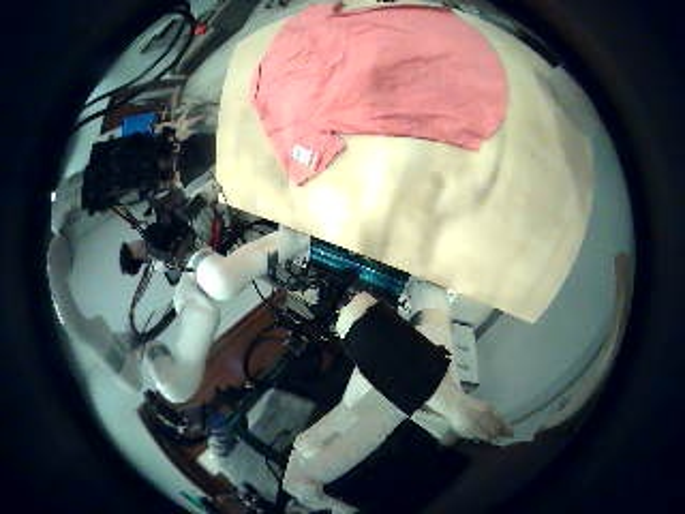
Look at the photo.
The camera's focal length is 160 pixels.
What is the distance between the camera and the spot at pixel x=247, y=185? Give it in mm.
489 millimetres
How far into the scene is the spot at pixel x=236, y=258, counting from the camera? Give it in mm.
345 millimetres
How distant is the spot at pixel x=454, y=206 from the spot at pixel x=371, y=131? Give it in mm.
220 millimetres
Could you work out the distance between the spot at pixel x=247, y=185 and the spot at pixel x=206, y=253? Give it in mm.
292 millimetres
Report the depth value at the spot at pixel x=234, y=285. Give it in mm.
322 millimetres
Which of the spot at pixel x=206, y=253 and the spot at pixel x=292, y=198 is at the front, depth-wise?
The spot at pixel x=206, y=253
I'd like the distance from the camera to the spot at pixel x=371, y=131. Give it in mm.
268 millimetres
